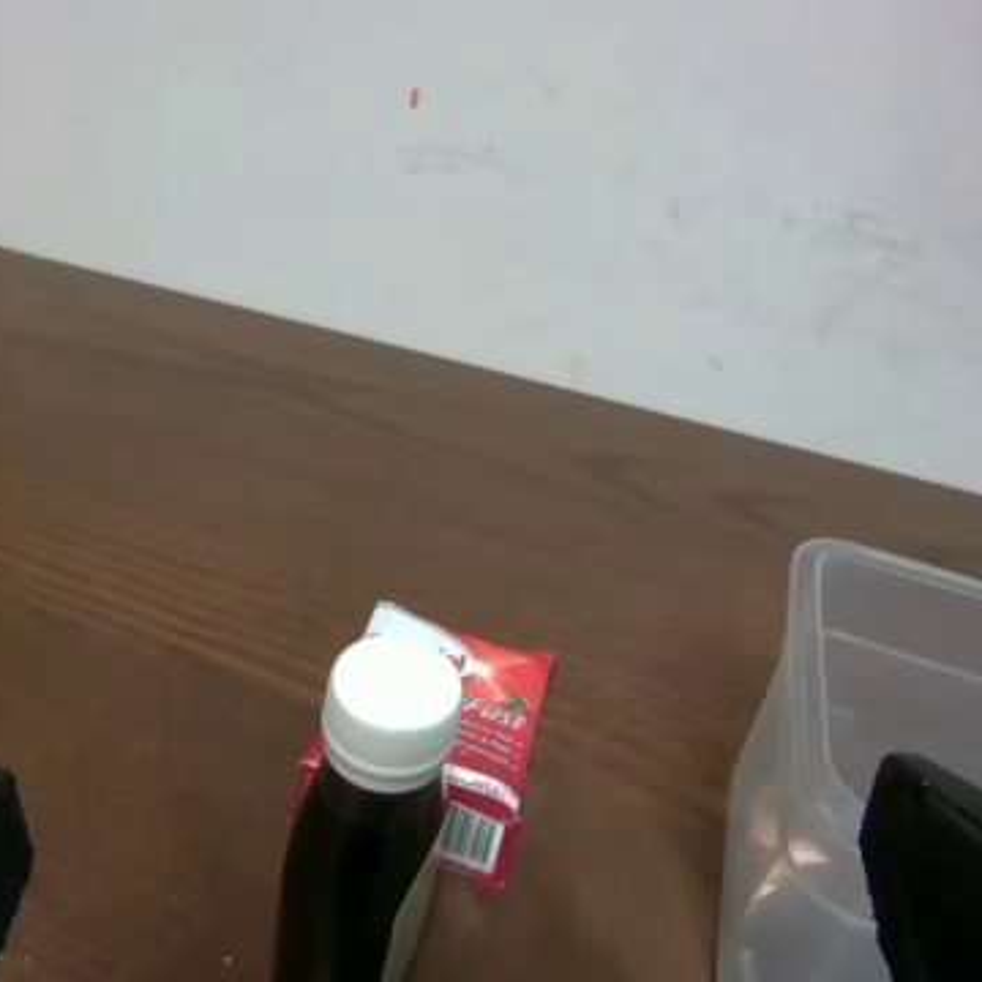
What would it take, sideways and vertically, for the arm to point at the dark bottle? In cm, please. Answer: Left by 1.2cm; down by 7.9cm.
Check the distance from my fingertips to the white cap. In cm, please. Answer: 9.1cm.
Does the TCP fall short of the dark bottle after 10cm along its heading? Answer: No.
